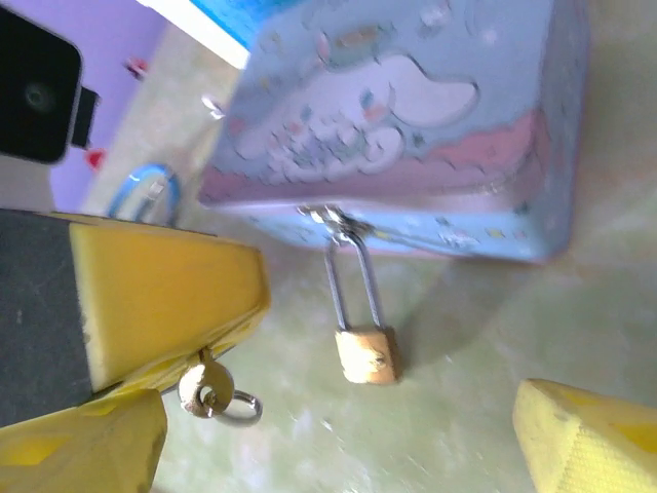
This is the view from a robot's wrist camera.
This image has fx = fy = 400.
> Roughly how far is the brass padlock near (366, 355) from the key near (203, 388) in the actual scene (cm)? Answer in JSON.
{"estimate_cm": 10}
> Am I right that the pale blue cartoon tin near (411, 123) is closer to the camera than the brass padlock near (366, 355), or not? Answer in JSON.
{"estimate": true}
> Roughly how far is the point at (553, 62) from the pale blue cartoon tin near (411, 123) in the actual scene (cm)? Answer in JSON.
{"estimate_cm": 5}
> Would you say the key near (203, 388) lies more than 20 centimeters from where the camera is? Answer in JSON.
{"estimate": false}
> In this image, which is closer: the point at (91, 365) or the point at (290, 192)? Answer in JSON.
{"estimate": "point at (91, 365)"}
> When you look at this picture and think about how far things are from the camera, which would you say is nearer, the point at (160, 101) or the point at (589, 348)? Answer in JSON.
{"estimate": "point at (589, 348)"}
> Which is closest to the camera between the point at (233, 119) and the point at (489, 70)? Answer in JSON.
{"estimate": "point at (489, 70)"}
